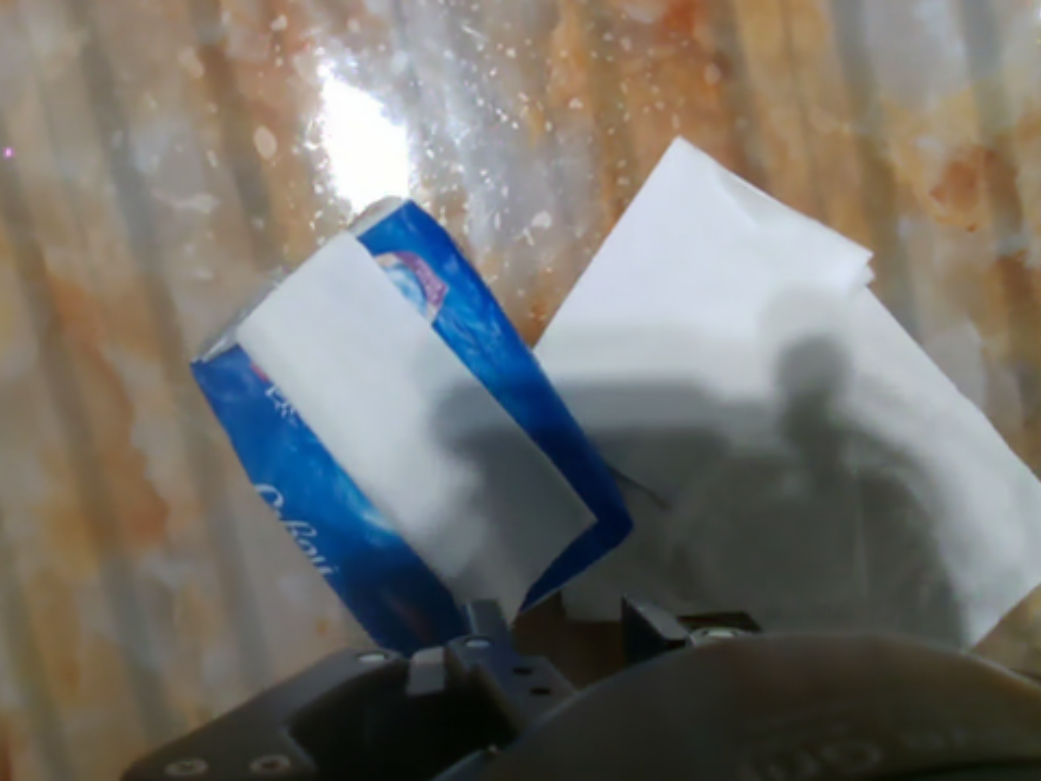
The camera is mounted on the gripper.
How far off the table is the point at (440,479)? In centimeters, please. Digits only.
5.4
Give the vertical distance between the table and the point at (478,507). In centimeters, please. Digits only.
5.4
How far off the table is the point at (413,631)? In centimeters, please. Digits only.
4.8
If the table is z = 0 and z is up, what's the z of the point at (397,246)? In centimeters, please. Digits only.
4.6
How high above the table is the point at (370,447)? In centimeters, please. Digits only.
5.4
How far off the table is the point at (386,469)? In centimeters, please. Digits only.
5.4
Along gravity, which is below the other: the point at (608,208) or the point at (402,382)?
point at (608,208)
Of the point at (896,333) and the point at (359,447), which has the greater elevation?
point at (359,447)
